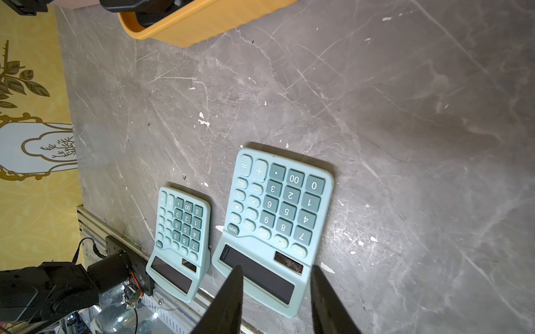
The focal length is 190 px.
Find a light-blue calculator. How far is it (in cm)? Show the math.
Pixel: (281, 190)
Edge pixels: (253, 297), (288, 158)
Apparent size = √((288 − 253)² + (297 − 158)²) = 143 px
Real size ≈ 14.9 cm
Distance from the camera = focal length × real size / apparent size = 190 × 14.9 / 143 = 19.8 cm
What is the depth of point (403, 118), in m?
0.16
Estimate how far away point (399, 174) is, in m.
0.17
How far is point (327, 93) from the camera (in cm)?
18.7
